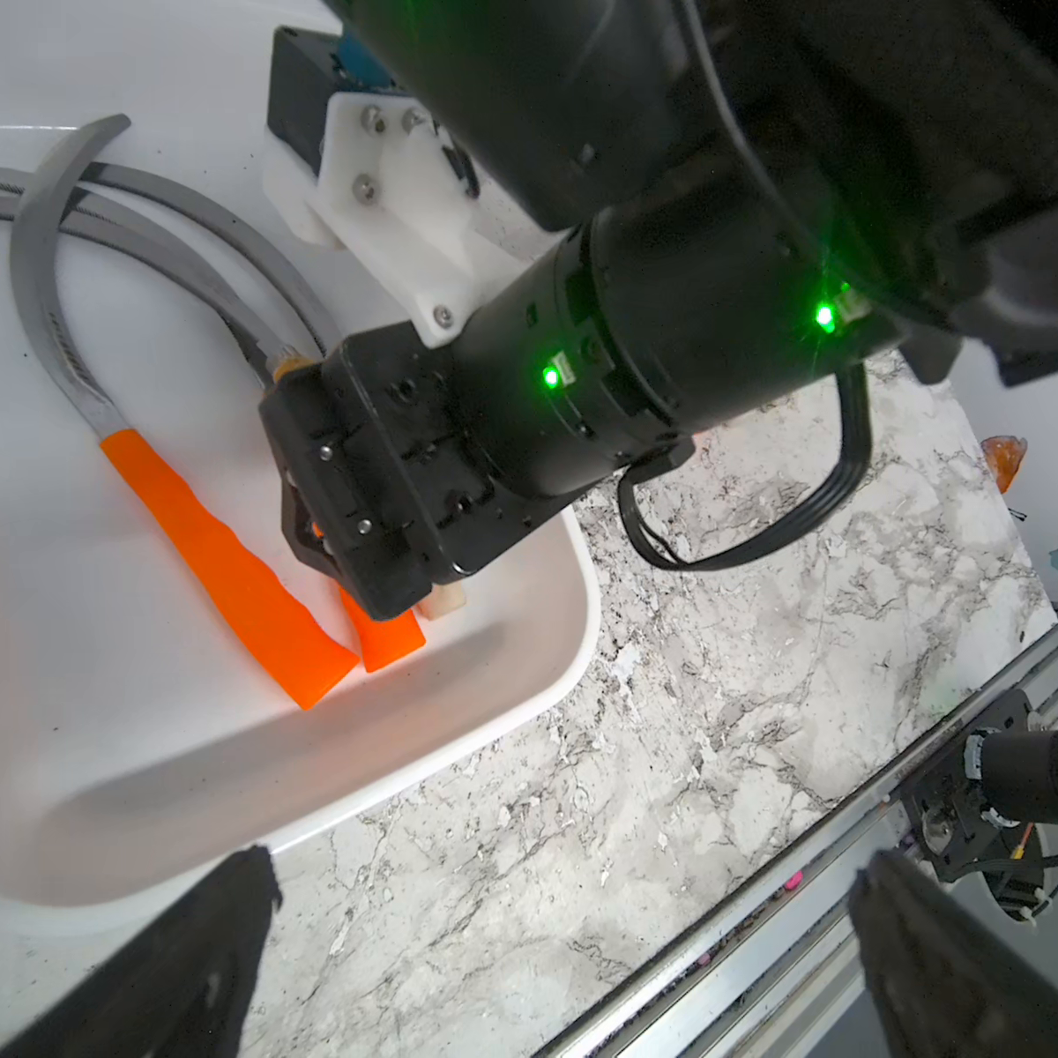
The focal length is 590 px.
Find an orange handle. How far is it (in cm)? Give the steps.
Location: (272, 622)
Edge pixels: (101, 446), (331, 686)
Size in pixels = √((331 - 101)² + (686 - 446)²) = 332 px
Physical size ≈ 14.7 cm
Distance from the camera = focal length × physical size / size in pixels = 590 × 14.7 / 332 = 26.1 cm
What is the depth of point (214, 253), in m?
0.317
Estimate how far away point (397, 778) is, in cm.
22.7
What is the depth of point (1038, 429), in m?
0.659
